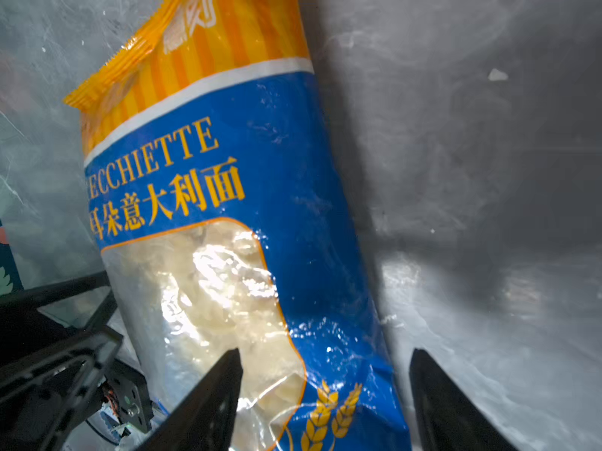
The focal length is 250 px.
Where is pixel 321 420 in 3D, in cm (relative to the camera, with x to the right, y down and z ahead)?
(1.1, 8.6, 12.2)

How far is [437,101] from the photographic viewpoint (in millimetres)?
96

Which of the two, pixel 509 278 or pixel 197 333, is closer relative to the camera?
pixel 509 278

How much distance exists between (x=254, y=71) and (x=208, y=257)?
75mm

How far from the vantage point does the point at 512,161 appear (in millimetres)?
88

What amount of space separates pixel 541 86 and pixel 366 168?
0.223ft

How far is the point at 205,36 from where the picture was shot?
100 millimetres

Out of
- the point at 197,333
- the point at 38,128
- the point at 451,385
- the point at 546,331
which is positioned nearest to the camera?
the point at 451,385

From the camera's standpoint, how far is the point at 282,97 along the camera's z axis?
0.098 metres

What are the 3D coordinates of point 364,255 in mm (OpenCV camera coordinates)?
(34, 14, 130)

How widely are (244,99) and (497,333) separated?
0.466 feet

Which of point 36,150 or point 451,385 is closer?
point 451,385

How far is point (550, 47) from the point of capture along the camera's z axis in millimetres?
75

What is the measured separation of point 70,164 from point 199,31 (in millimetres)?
258

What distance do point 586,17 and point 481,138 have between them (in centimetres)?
4.2

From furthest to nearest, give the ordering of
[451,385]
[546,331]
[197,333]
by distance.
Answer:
[197,333] → [546,331] → [451,385]

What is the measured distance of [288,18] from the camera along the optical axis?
0.099m

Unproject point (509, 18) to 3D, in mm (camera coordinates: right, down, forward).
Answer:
(72, -68, 79)

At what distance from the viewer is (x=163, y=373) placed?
0.147m

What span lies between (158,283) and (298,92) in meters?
0.109

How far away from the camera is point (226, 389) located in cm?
8.4

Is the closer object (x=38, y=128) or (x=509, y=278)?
(x=509, y=278)

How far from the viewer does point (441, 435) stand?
0.225 ft
